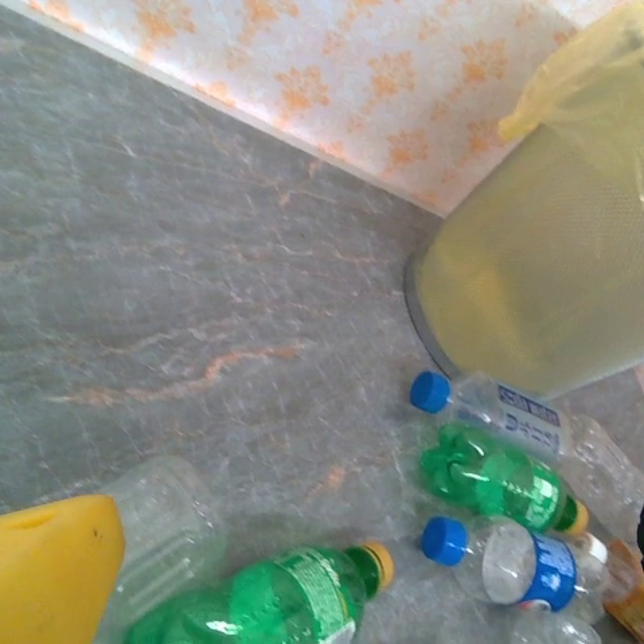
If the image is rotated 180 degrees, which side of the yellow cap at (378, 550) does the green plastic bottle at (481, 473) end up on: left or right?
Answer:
left
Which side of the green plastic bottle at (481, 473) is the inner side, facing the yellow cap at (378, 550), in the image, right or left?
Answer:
left
